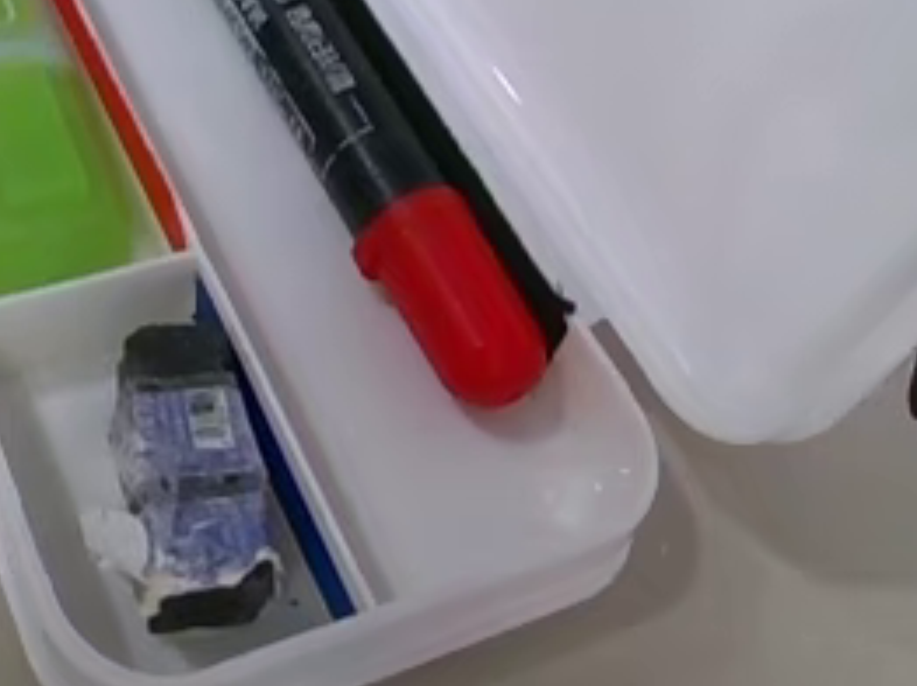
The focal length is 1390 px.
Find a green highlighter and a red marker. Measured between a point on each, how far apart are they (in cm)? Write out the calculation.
Green highlighter: pixel (19, 138), depth: about 21.1 cm
Red marker: pixel (421, 243), depth: about 21.0 cm
Offset in the image plane: about 6.4 cm
Depth offset = 21.1 - 21.0 = 0.1 cm
Total distance = sqrt(offset in the image plane^2 + depth offset^2) = sqrt(6.4^2 + 0.1^2) = 6.4 cm
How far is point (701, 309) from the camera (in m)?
0.203
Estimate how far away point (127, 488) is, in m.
0.185
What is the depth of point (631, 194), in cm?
21.2
